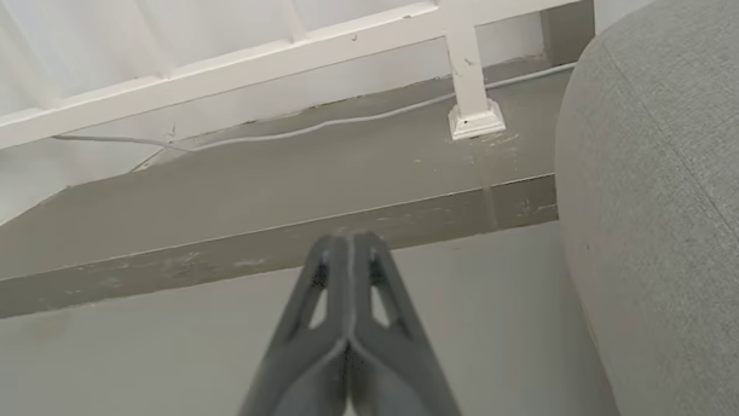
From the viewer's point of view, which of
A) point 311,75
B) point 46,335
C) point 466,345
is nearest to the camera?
point 466,345

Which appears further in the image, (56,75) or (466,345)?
(56,75)

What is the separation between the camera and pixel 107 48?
1034mm

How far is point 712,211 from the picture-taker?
0.280m

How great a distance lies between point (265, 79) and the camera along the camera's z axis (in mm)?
789

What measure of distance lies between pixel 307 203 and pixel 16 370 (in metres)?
0.473

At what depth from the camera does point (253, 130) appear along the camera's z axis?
103.3 centimetres

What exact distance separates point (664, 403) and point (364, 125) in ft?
2.227

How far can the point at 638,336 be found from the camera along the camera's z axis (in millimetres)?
337

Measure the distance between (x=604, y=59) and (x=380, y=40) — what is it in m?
0.382

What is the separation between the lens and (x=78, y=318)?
2.776 feet

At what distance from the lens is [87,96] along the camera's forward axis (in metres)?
0.835

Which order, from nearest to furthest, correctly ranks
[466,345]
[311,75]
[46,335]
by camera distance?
[466,345]
[46,335]
[311,75]

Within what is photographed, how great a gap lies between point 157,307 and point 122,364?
9.8cm

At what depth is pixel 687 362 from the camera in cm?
27.7

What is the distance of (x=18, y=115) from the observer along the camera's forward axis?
851 millimetres

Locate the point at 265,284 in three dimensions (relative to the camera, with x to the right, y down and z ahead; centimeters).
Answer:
(-14.3, 10.6, 80.0)

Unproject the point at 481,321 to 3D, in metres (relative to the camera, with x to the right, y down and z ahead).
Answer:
(0.122, 0.125, 0.660)

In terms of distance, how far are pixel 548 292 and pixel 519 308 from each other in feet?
0.127

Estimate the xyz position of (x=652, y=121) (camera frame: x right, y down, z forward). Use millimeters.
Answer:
(159, -49, 345)

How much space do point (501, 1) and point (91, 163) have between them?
76.7 centimetres

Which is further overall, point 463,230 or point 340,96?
point 340,96

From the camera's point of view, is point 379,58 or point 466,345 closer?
point 466,345
